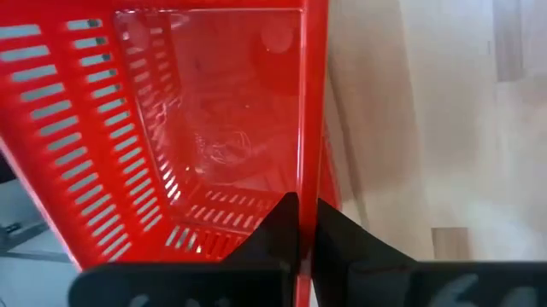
What distance separates the point at x=244, y=222 from the camera (metres)? Digits only. Answer: 0.220
If I'm looking through this camera, how far away is the point at x=97, y=78 (metres)? Digits only. Answer: 0.177
how far away is the point at x=471, y=48 from the camera in this shot
Report lengths in metres. Digits only. Answer: 0.160
please estimate depth for the point at x=131, y=228
Report lengths in metres. Digits only. Answer: 0.195
